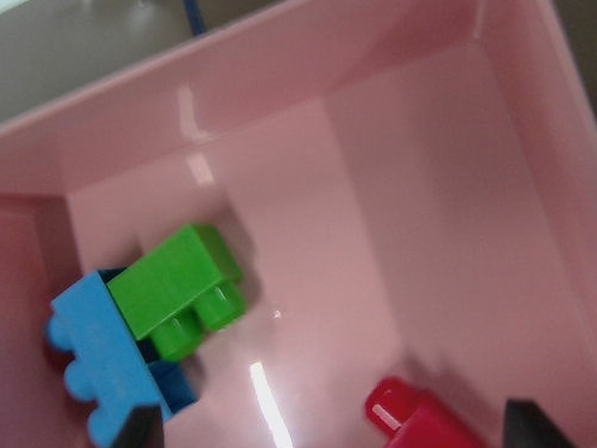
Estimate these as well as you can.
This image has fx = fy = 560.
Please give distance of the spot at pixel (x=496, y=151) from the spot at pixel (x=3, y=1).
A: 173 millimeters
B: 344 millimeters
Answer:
B
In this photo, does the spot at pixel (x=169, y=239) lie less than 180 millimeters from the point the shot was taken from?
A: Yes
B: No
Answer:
B
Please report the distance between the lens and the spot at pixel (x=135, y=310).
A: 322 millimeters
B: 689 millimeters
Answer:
A
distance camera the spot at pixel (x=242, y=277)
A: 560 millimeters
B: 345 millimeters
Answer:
B
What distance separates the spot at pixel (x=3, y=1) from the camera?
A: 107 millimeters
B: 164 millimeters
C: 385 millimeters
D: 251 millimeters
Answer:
C
